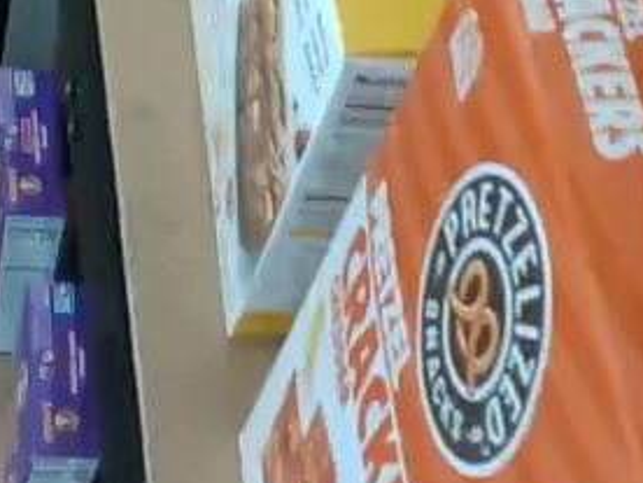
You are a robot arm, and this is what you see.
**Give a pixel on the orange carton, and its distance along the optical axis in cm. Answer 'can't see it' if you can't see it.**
632,367, 20.8 cm

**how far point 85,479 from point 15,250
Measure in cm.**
19.8 cm

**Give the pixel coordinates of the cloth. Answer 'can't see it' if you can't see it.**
can't see it

